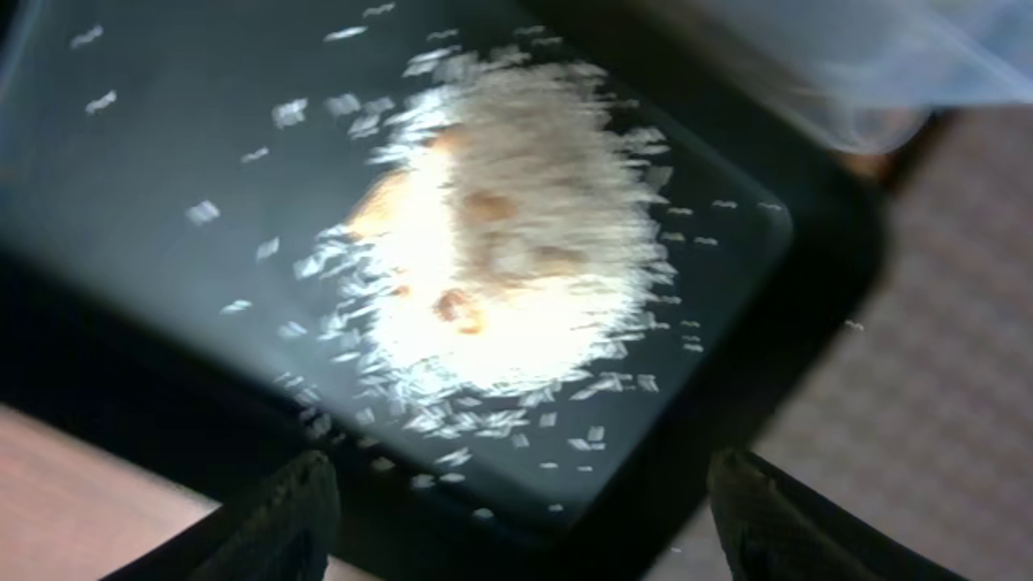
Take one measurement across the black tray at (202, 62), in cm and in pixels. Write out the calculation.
Physical size ≈ 27.9 cm
Edge pixels: (18, 291), (864, 287)
Size in pixels = √((864 − 18)² + (291 − 287)²) = 846 px
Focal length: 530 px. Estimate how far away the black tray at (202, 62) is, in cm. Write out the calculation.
Distance = focal length × physical size / size in pixels = 530 × 27.9 / 846 = 17.5 cm
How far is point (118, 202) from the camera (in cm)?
17.2
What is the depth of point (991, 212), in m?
0.193
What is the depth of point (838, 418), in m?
0.212
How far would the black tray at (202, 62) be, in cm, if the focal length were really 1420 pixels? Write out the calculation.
Distance = focal length × physical size / size in pixels = 1420 × 27.9 / 846 = 46.8 cm
